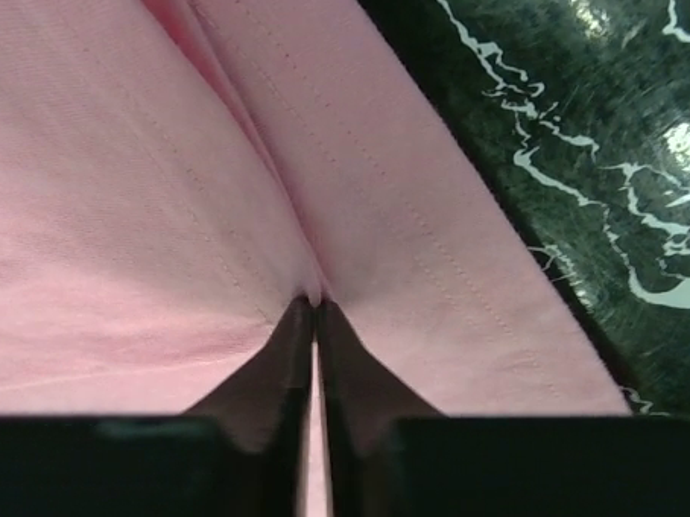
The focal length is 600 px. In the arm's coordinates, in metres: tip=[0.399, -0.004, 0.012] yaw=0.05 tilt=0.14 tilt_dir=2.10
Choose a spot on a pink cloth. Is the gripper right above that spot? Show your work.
Pink cloth: at (123, 123)
Spot straight below the gripper: (313, 312)
Gap right in the picture ≈ -0.034 m
Gap up in the picture ≈ 0.056 m
Picture right, in the arm's axes = (cos(yaw), sin(yaw)) = (cos(0.05), sin(0.05)) = (0.999, 0.050)
Picture up, in the arm's axes = (-sin(yaw), cos(yaw)) = (-0.050, 0.999)
Move = gap right × picture right + gap up × picture up = -0.034 × (0.999, 0.050) + 0.056 × (-0.050, 0.999) = (-0.037, 0.054) m
New position = tip + move = (0.399, -0.004) + (-0.037, 0.054) = (0.362, 0.050) m
Length of the move = √((-0.037)² + 0.054²) = 0.065 m
Lined up (within 0.02 m)? 0.065 ≥ 0.02, so no
